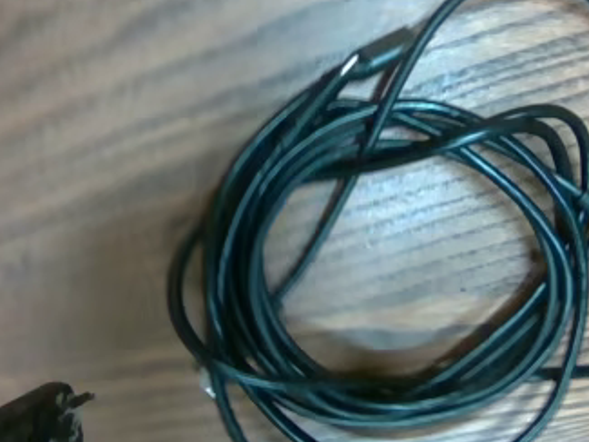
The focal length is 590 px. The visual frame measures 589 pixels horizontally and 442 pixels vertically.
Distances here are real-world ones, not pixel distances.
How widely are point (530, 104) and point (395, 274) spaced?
0.262 ft

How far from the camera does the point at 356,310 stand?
21.5cm

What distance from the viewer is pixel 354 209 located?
0.212 metres

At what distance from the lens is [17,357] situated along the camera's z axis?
8.64 inches

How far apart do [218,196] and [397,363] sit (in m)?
0.089

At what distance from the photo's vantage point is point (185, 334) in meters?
0.212

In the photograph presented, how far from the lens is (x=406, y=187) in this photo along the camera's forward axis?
0.210 m

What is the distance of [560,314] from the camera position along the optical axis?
0.206m

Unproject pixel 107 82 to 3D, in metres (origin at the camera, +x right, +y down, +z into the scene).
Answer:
(-0.063, -0.047, 0.210)

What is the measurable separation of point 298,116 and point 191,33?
0.046m

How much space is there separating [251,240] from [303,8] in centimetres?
8.3

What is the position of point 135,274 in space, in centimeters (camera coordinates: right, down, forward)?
(-5.5, 1.9, 21.6)

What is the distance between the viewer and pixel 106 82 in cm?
21.0

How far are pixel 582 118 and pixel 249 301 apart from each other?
13.9 cm

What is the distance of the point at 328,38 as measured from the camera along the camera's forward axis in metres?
0.206

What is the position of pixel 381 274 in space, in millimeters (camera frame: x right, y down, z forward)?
(32, 19, 213)

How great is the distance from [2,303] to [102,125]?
7.0 centimetres

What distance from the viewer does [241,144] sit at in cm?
21.0
